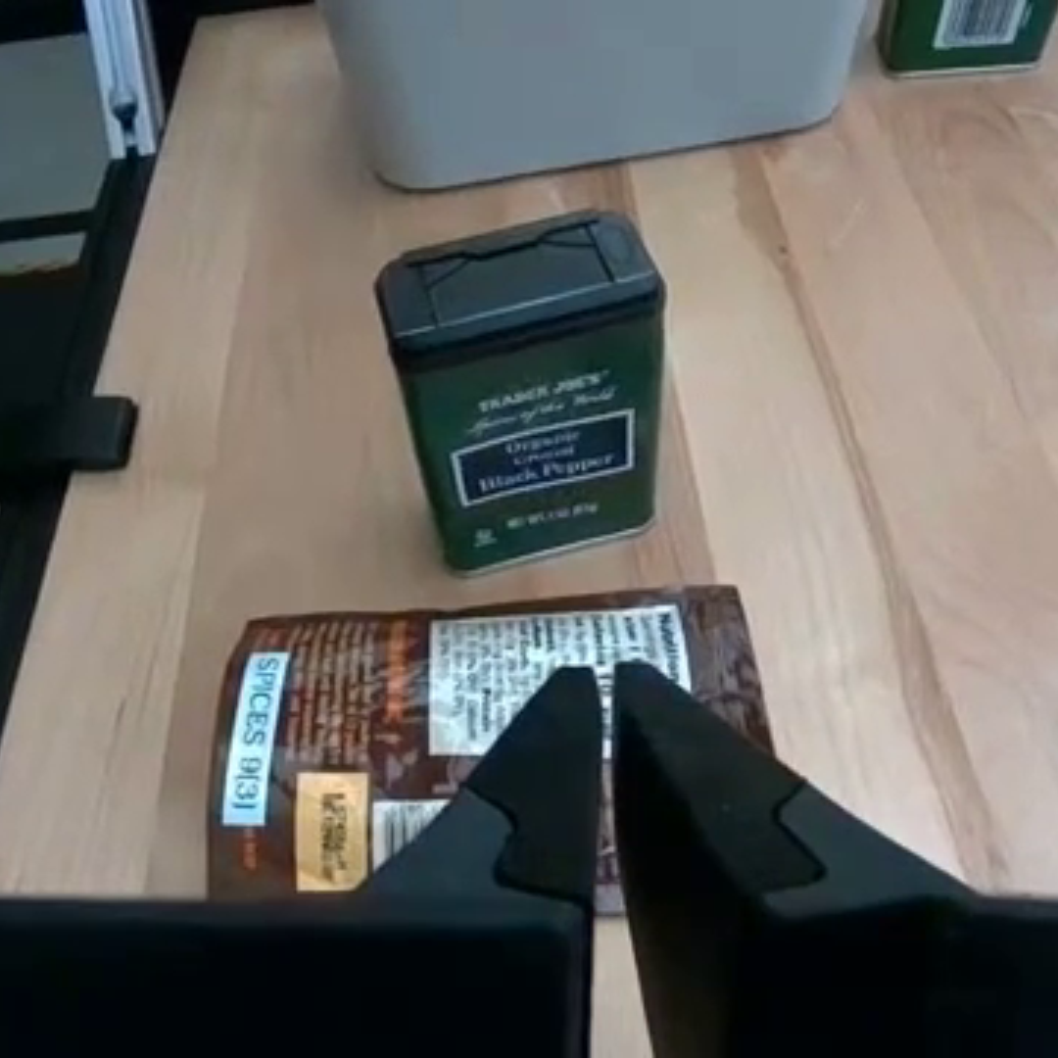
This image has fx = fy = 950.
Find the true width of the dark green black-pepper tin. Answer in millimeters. 57
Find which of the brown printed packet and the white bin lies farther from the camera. white bin
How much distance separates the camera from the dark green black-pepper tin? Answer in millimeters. 205
